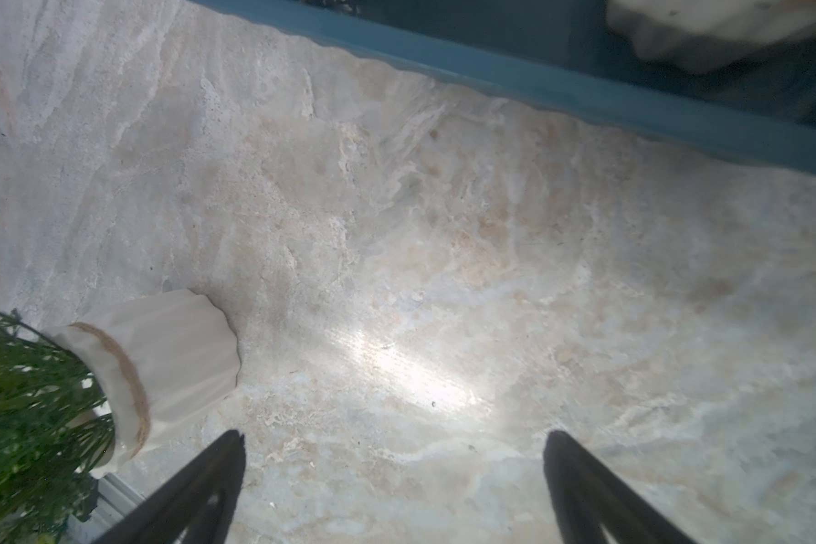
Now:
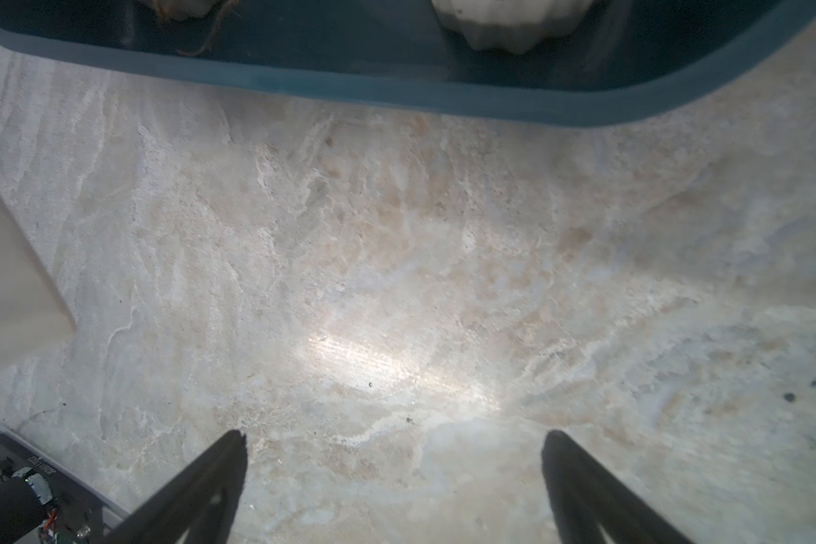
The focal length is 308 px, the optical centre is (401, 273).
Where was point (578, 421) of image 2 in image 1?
[670, 481]
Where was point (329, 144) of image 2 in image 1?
[434, 137]
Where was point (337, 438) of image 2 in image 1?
[384, 452]
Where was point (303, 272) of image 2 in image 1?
[378, 273]
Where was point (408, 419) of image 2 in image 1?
[471, 447]
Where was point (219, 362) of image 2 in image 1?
[260, 353]
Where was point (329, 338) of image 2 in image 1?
[394, 348]
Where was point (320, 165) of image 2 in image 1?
[418, 159]
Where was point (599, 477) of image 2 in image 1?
on the gripper
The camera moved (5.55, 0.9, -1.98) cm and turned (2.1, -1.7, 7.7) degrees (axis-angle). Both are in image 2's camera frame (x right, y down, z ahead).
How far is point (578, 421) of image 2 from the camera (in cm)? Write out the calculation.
Match in image 1: (670, 481)
Lens distortion: small, but non-square pixels can throw off triangulation
Estimated depth: about 16.9 cm
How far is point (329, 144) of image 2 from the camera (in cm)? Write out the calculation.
Match in image 1: (434, 137)
Lens distortion: small, but non-square pixels can throw off triangulation
Estimated depth: about 18.0 cm
